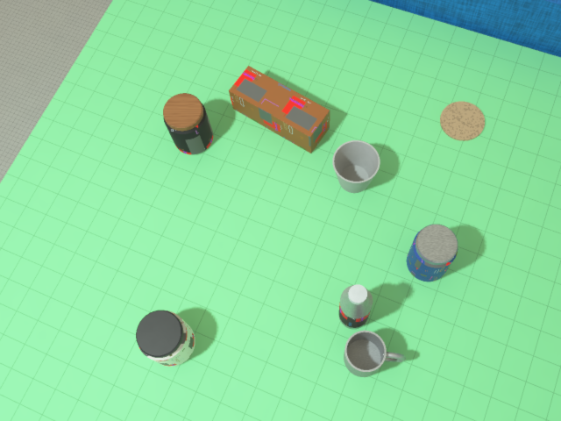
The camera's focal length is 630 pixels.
From where the picture was taken, the cup at column 355, row 165 is about 1.27 m away.
From where the picture was taken, the bottle at column 355, row 306 is about 1.03 m away.
From where the picture was taken, the box at column 280, row 109 is about 1.25 m away.
